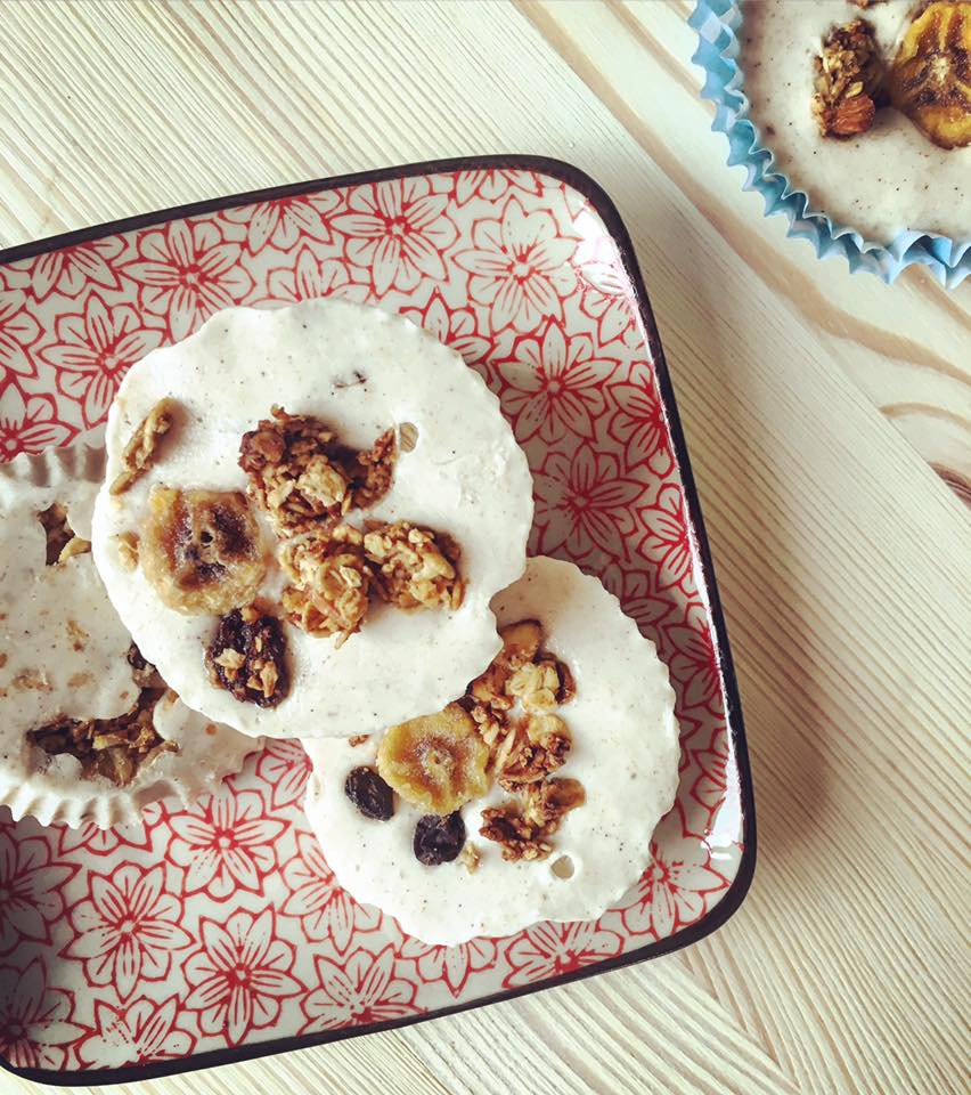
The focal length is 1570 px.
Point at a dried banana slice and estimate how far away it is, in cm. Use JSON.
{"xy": [202, 550], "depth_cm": 25.4}
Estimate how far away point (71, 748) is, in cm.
28.0
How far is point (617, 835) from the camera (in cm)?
27.7
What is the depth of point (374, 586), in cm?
25.5
